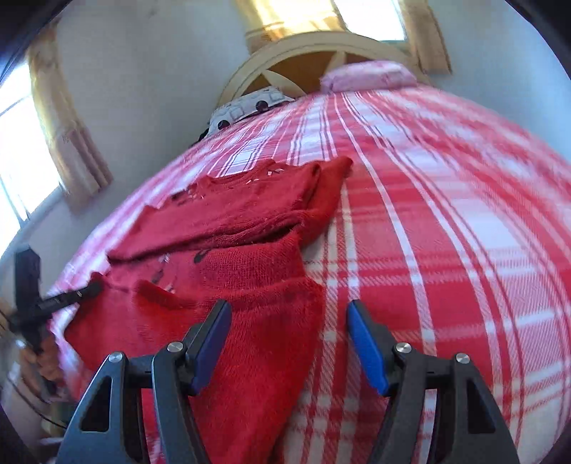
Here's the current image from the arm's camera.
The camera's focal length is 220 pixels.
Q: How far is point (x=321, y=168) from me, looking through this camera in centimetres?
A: 25.3
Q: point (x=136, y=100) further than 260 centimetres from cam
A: nope
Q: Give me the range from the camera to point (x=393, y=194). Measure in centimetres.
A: 20.1
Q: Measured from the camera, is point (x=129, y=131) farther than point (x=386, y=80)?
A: yep
